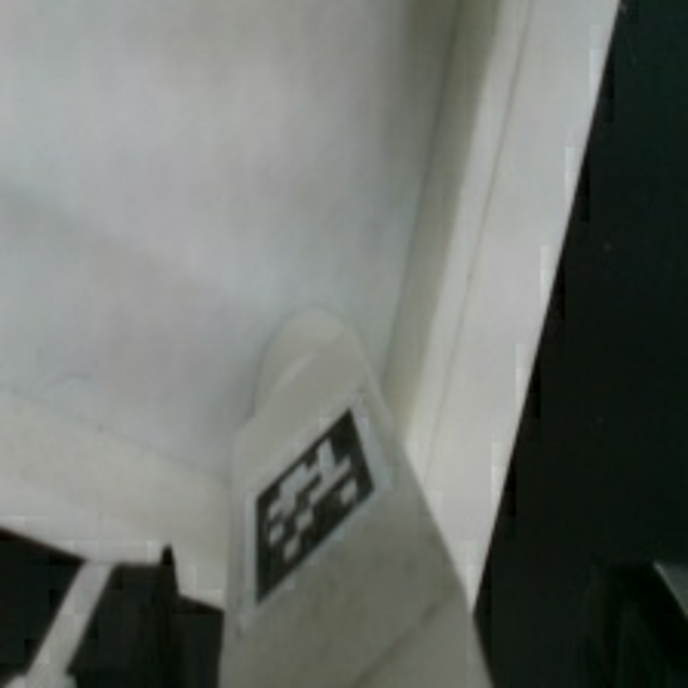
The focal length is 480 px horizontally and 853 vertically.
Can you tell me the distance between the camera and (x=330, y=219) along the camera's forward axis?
0.440ft

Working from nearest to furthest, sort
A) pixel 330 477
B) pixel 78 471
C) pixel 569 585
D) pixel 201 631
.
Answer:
pixel 330 477 < pixel 78 471 < pixel 201 631 < pixel 569 585

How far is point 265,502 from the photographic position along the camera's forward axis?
89 mm

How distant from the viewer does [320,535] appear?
0.247ft

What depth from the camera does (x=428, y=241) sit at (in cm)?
12.7

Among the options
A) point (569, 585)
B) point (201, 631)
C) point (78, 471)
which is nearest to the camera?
point (78, 471)

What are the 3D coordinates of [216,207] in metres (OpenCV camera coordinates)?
(-0.035, -0.020, 0.128)

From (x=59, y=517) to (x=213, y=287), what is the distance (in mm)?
47

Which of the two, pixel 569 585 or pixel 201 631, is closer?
pixel 201 631

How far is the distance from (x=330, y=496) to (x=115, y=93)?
0.274 ft

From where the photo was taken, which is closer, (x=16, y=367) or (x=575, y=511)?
(x=16, y=367)

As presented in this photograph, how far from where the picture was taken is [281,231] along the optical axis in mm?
132

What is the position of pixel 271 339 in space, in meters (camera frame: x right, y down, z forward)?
(-0.021, 0.000, 0.135)

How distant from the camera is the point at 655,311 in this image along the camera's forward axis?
6.28 inches

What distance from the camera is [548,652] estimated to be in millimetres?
173

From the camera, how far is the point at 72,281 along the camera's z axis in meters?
0.125

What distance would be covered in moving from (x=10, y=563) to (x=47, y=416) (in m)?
0.031

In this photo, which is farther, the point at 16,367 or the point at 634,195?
the point at 634,195

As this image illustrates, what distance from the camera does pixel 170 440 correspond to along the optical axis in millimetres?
135

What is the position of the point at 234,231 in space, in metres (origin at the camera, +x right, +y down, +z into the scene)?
(-0.031, -0.016, 0.130)

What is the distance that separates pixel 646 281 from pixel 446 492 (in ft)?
0.279

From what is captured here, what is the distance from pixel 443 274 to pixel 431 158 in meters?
0.027

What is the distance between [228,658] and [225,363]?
0.070 m
